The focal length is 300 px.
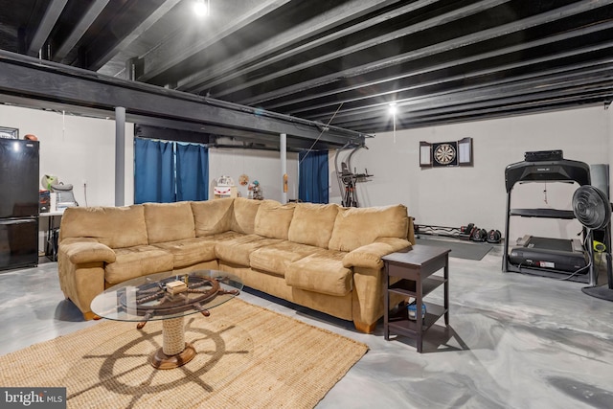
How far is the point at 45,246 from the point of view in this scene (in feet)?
16.7

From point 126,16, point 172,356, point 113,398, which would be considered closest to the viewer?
point 113,398

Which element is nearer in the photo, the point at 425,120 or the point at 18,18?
the point at 18,18

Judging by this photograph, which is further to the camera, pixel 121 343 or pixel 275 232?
pixel 275 232

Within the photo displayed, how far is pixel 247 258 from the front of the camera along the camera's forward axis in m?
3.21

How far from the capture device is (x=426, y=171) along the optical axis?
24.8 feet

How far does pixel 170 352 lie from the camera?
1.95 meters

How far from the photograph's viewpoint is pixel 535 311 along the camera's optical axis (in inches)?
112

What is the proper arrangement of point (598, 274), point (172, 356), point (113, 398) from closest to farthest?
point (113, 398) → point (172, 356) → point (598, 274)

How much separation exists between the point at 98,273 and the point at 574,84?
647 centimetres

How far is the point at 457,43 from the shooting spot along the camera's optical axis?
319 cm

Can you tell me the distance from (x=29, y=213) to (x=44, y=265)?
79cm

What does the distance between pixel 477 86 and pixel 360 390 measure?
4.70m

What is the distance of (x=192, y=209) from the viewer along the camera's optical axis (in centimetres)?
410

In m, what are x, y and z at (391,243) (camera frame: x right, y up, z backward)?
(0.73, -0.34, -2.64)

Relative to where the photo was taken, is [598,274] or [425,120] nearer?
[598,274]

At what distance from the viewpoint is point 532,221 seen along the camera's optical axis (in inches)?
244

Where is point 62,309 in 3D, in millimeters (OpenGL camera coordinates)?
(-2263, -978, -2824)

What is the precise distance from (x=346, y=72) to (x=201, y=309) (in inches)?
138

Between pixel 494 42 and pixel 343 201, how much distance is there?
6061 mm

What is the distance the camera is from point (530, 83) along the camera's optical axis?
4543 mm

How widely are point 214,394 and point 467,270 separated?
3.79 meters

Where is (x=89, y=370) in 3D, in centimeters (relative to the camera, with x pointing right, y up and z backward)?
(-133, -102, -187)
